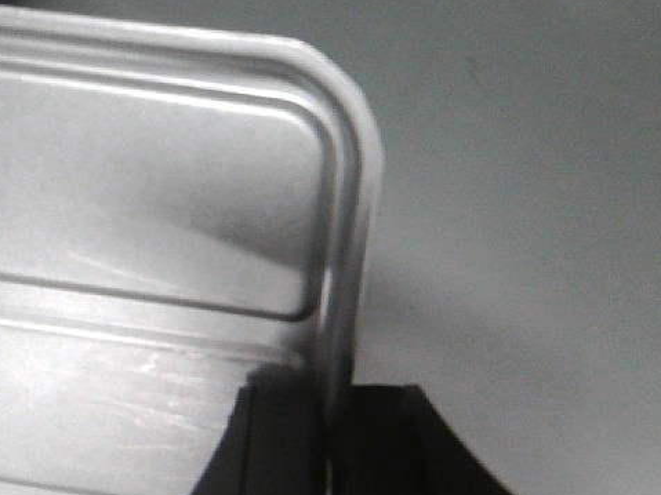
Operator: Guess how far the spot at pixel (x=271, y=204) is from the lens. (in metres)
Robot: 0.119 metres
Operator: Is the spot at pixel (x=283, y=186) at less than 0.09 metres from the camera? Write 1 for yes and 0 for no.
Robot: 0
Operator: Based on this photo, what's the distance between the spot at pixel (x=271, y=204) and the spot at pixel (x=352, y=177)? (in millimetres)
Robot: 15 millimetres
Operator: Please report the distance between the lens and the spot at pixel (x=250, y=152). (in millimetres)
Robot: 117 millimetres
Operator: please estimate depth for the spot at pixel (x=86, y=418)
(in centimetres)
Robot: 13.4 centimetres
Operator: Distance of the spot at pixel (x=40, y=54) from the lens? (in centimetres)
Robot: 11.1 centimetres
